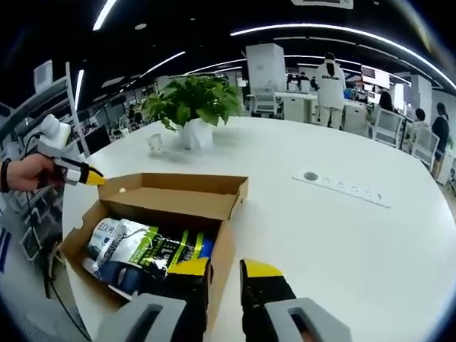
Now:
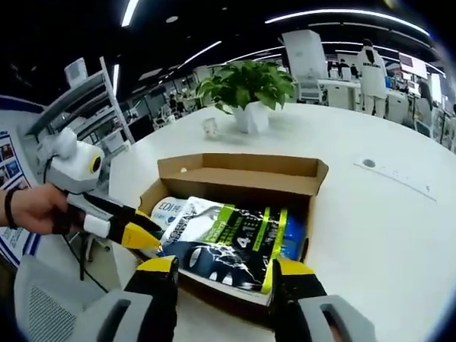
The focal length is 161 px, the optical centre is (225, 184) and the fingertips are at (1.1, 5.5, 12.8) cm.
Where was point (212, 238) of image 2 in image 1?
[136, 259]
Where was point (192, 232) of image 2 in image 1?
[121, 253]
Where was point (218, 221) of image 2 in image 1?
[143, 243]
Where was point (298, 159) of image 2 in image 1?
[228, 178]
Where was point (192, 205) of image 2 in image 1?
[123, 227]
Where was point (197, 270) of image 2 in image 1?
[123, 288]
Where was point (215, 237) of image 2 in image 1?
[138, 258]
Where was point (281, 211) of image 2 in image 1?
[198, 234]
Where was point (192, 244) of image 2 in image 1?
[120, 264]
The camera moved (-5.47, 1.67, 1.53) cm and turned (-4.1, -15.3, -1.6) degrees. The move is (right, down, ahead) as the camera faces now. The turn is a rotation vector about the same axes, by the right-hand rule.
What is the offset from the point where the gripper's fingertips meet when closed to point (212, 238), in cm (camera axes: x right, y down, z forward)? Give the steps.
Same point in image 1: (136, 259)
Lens distortion: too large to triangulate
Depth ≈ 19.2 cm
Right of the camera ≈ -1.5 cm
Down from the camera ≈ 6.6 cm
Offset = (right, down, depth) - fingertips = (-1.5, 6.6, 19.2) - (1.1, 5.5, 12.8) = (-2.6, 1.1, 6.4) cm
Between the fingers? no
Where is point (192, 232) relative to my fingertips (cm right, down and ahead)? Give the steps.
Same point in image 1: (121, 253)
Lens distortion: too large to triangulate
Depth ≈ 20.7 cm
Right of the camera ≈ -4.4 cm
Down from the camera ≈ 6.4 cm
Offset = (right, down, depth) - fingertips = (-4.4, 6.4, 20.7) - (1.1, 5.5, 12.8) = (-5.5, 0.9, 7.9) cm
Between the fingers? no
